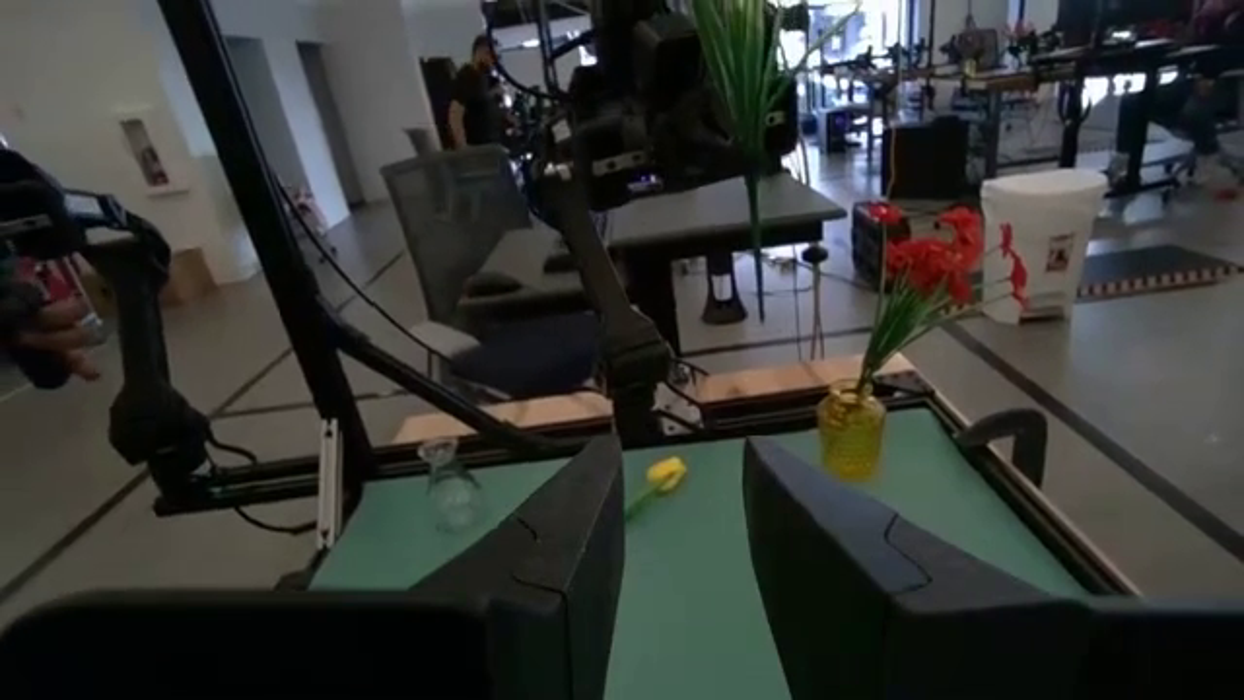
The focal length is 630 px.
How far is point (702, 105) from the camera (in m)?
0.465
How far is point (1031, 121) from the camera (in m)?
4.837
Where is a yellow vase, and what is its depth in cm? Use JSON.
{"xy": [848, 411], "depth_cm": 68.1}
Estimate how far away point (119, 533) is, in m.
2.312
